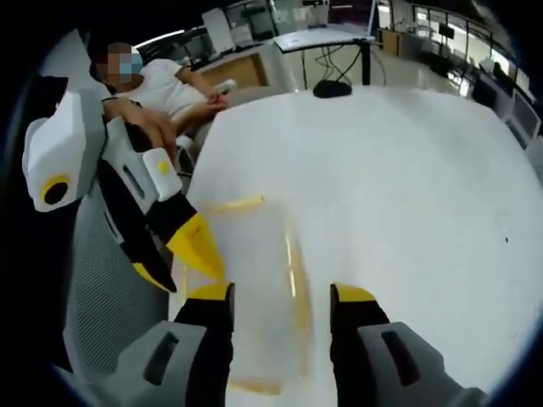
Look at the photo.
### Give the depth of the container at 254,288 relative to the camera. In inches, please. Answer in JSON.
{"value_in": 7.7}

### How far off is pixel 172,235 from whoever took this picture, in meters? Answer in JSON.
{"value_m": 0.089}

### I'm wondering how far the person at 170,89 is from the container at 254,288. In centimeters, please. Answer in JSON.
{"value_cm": 85.5}

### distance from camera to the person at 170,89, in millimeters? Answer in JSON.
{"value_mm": 568}

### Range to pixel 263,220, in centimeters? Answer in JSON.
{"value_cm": 24.1}

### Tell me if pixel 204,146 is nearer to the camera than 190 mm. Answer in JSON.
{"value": false}

